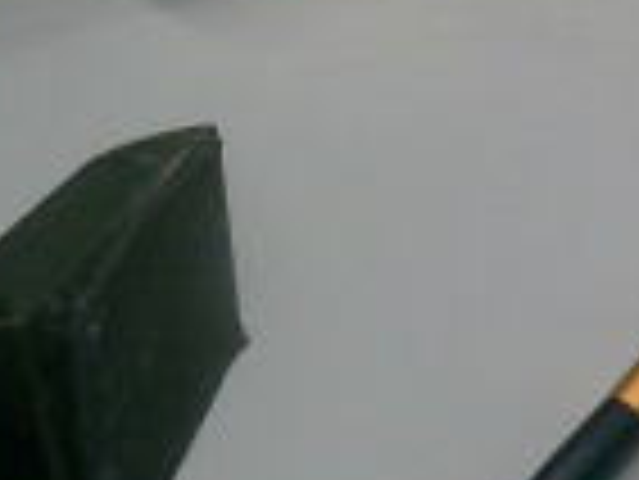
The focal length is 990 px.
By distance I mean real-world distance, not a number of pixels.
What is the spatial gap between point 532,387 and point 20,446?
16.7 cm

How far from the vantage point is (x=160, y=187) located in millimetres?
92

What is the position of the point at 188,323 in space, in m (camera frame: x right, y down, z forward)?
(-0.011, 0.008, 0.096)

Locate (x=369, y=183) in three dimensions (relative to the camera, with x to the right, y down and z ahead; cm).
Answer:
(1.7, -1.8, 31.1)

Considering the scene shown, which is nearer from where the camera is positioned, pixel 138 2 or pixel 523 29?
pixel 523 29

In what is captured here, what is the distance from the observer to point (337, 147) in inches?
13.11

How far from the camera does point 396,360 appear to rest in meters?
0.246

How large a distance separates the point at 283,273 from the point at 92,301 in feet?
0.678

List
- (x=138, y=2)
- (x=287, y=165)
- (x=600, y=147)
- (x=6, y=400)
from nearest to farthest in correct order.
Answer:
1. (x=6, y=400)
2. (x=600, y=147)
3. (x=287, y=165)
4. (x=138, y=2)

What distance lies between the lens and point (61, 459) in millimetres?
78

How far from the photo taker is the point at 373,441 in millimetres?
227

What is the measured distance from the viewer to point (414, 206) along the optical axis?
0.974ft

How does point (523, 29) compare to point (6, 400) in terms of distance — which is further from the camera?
point (523, 29)

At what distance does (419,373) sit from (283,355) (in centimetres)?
3.7

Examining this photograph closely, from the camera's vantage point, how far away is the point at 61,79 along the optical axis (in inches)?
16.43

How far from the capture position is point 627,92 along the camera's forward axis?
32.1 centimetres

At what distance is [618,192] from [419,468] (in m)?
0.110
